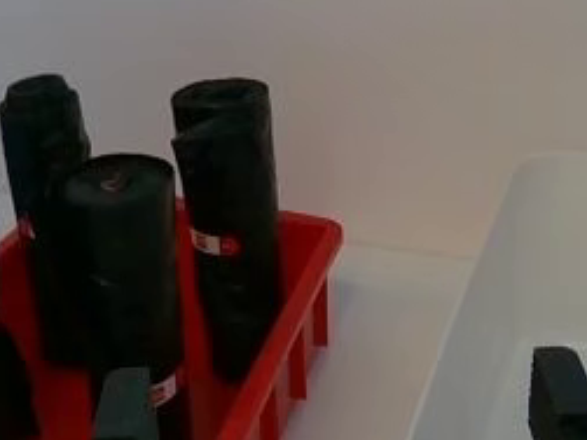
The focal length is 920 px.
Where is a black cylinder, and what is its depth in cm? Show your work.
Position in the image: (223, 115)
Opposite edges: (192, 233), (276, 226)
Span in pixels = sqrt((276 - 192)**2 + (233 - 226)**2) = 84 px
Physical span ~ 4.2 cm
Distance from the camera = focal length * physical span / span in pixels = 920 * 4.2 / 84 = 46.0 cm
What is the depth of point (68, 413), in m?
0.47
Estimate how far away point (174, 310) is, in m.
0.37
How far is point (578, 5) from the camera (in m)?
0.53
